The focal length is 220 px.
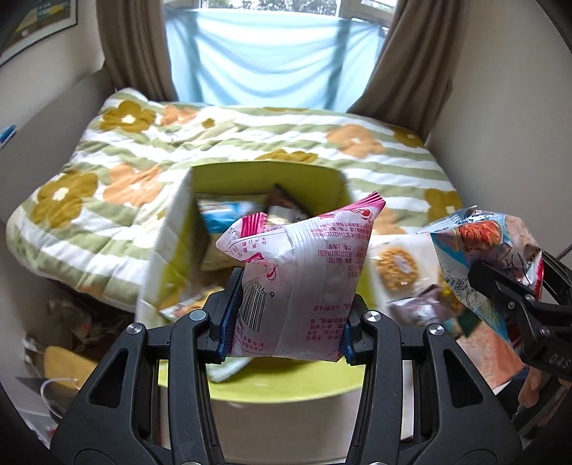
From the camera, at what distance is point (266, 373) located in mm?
237

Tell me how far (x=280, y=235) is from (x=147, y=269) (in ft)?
0.689

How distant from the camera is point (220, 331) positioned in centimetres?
7.2

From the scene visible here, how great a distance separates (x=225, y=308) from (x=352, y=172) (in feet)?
2.833

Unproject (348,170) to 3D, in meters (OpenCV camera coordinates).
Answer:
(0.257, -0.205, 0.865)

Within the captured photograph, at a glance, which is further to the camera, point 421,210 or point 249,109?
point 249,109

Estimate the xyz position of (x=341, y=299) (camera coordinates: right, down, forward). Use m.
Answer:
(0.022, 0.032, 0.083)

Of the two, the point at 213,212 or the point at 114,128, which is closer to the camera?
the point at 213,212

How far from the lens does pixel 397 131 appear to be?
115.2 cm

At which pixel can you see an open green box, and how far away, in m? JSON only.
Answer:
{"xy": [171, 250], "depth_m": 0.269}

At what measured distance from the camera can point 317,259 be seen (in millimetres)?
83

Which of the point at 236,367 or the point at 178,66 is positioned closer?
the point at 236,367

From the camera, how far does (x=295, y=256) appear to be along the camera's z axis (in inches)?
3.26

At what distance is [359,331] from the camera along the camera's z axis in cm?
7.5

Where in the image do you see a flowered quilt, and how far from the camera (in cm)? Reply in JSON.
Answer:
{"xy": [107, 200], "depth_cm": 59.6}

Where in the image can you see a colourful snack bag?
(478, 247)

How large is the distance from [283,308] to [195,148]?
931 mm

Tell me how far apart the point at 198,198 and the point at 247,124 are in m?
0.779

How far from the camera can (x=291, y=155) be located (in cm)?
89.2

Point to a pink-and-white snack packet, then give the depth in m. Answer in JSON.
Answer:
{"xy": [300, 283], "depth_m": 0.081}

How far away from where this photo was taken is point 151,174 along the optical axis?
75.0 cm
